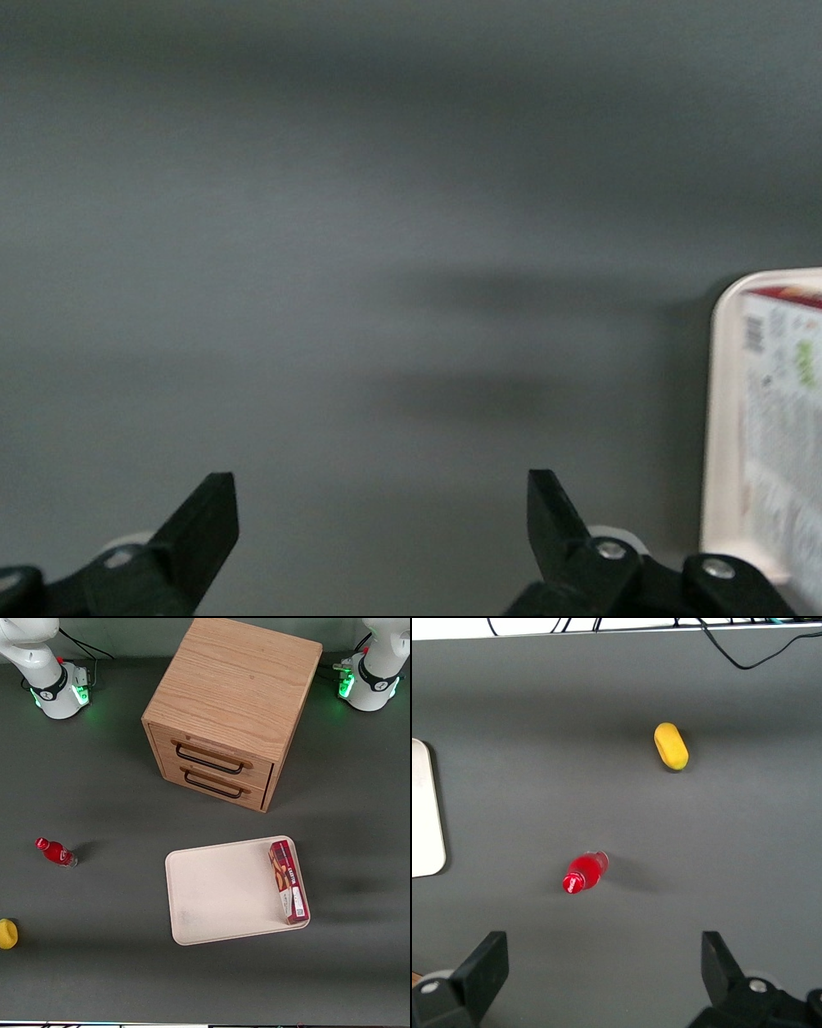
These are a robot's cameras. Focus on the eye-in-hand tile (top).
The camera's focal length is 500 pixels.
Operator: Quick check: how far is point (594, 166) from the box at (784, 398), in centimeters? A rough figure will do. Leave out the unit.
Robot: 21
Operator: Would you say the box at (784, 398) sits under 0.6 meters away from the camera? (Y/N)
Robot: Y
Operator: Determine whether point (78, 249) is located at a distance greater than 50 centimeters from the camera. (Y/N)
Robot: N
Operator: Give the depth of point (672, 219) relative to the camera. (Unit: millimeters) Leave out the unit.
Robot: 374
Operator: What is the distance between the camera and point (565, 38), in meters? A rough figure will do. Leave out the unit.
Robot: 0.35
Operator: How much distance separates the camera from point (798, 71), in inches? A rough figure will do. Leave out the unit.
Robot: 14
